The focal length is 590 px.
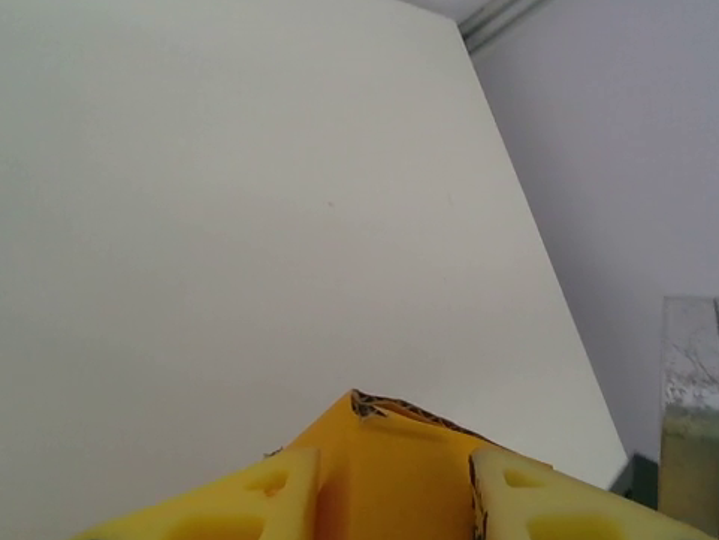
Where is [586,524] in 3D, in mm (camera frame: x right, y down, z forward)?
(28, 31, 70)

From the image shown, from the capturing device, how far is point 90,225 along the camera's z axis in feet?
1.010

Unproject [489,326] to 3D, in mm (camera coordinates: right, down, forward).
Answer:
(119, 52, 530)

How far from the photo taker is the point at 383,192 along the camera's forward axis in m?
0.490

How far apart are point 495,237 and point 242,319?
325 mm

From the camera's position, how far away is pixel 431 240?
0.514 metres

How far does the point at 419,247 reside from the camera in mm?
499

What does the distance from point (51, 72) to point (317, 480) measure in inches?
12.51

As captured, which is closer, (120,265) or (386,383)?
(120,265)

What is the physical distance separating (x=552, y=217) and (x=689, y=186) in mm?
153

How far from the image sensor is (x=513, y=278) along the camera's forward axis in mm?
590

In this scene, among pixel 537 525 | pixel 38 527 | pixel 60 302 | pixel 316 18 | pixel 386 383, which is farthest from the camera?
pixel 316 18

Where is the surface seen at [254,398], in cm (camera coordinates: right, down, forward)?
(-5.9, 7.3, 33.9)

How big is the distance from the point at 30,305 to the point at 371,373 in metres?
0.215

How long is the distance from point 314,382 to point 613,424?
0.445m

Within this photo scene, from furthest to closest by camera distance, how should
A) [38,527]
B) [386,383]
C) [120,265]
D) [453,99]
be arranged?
1. [453,99]
2. [386,383]
3. [120,265]
4. [38,527]

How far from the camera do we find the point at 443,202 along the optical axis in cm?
54.8

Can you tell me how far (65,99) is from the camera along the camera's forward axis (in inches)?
12.70

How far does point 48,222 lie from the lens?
0.963 feet

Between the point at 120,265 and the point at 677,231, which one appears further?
the point at 677,231

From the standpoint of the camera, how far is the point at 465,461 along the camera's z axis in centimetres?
8.4

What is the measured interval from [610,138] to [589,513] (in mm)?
633

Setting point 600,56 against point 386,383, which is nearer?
point 386,383
